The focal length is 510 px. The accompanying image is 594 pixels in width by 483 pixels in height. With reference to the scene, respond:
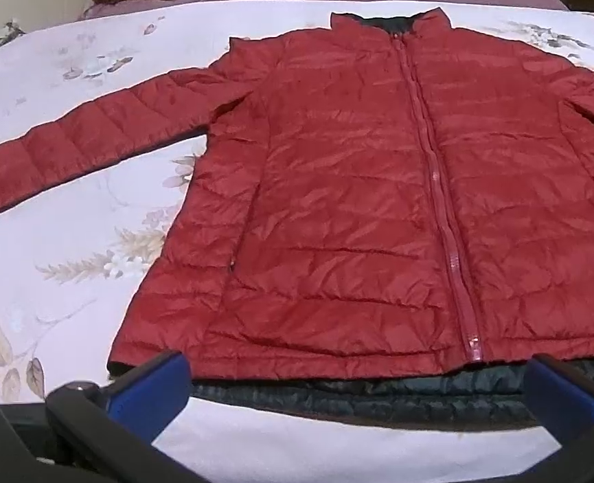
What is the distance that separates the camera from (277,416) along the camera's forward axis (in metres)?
0.299

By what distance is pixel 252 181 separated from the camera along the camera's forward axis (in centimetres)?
45.0

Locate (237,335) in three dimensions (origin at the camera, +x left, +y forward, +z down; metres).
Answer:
(0.039, 0.330, 0.061)

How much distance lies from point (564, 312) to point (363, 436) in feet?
0.511

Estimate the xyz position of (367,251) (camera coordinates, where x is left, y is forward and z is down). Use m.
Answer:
(-0.050, 0.365, 0.007)

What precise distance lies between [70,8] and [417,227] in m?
1.787

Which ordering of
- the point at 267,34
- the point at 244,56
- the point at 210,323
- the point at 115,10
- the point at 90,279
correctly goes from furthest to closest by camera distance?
the point at 115,10, the point at 267,34, the point at 244,56, the point at 90,279, the point at 210,323

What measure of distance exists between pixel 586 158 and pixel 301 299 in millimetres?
324

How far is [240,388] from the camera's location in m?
0.309

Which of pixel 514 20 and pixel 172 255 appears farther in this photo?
pixel 514 20

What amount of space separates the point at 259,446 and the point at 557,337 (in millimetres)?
200

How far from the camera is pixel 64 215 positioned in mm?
455

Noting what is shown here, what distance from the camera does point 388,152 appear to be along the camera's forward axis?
46.3 centimetres

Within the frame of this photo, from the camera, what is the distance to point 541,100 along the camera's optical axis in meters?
0.541

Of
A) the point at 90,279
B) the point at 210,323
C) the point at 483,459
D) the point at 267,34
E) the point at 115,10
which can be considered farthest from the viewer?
the point at 115,10

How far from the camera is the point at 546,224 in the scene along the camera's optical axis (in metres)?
0.372

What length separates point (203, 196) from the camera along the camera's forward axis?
437mm

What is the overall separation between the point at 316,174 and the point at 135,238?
16.7 centimetres

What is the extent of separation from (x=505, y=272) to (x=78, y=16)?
189.7 cm

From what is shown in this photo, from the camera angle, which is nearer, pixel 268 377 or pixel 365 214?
pixel 268 377

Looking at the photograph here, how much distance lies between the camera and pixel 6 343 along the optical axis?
1.125 ft

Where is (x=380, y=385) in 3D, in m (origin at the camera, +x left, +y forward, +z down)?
(-0.048, 0.294, 0.086)

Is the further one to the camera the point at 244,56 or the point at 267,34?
the point at 267,34
